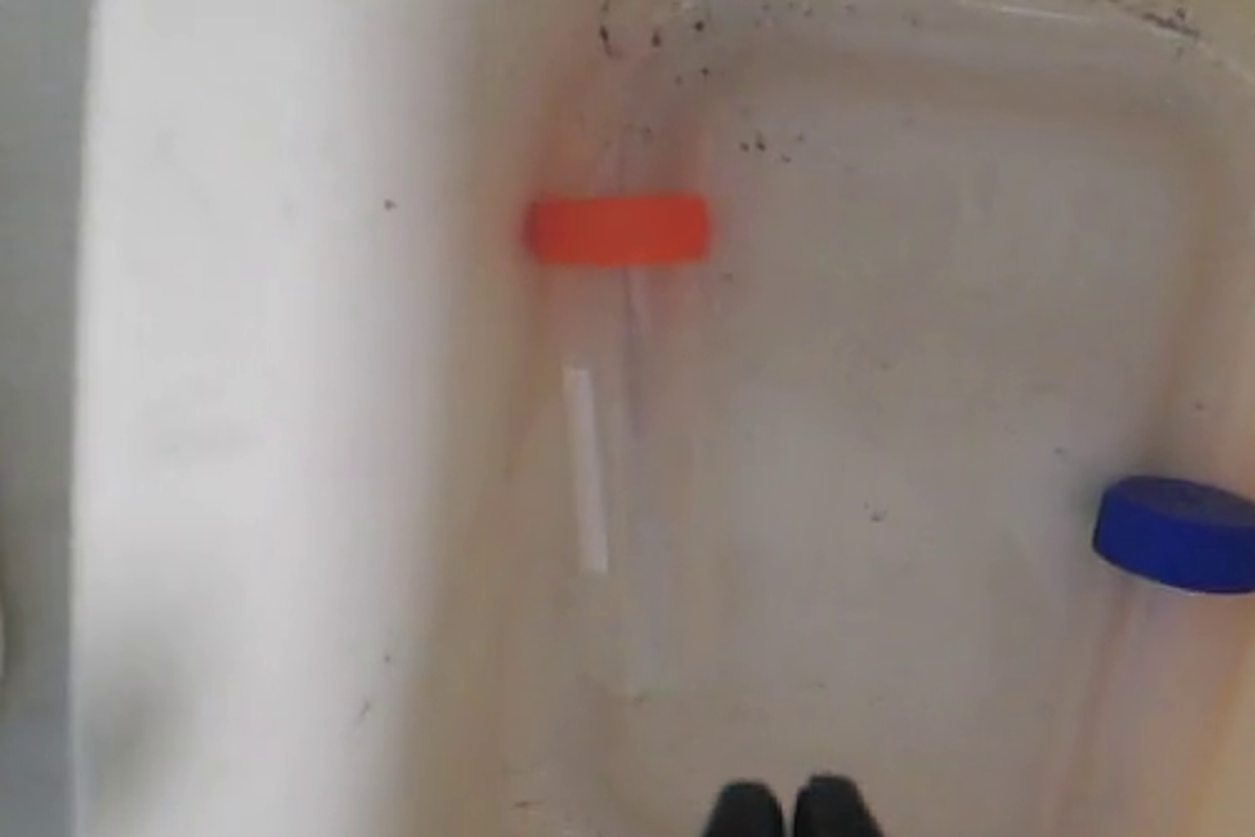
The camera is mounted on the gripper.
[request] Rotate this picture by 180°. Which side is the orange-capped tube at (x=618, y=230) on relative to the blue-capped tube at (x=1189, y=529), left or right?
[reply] Right.
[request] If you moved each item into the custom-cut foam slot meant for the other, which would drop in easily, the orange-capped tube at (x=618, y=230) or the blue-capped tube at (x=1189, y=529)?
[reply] The orange-capped tube.
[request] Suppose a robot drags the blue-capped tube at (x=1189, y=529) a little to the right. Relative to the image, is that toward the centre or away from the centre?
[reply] Away from the centre.
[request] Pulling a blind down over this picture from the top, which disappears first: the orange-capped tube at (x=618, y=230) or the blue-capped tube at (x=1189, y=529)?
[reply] The orange-capped tube.
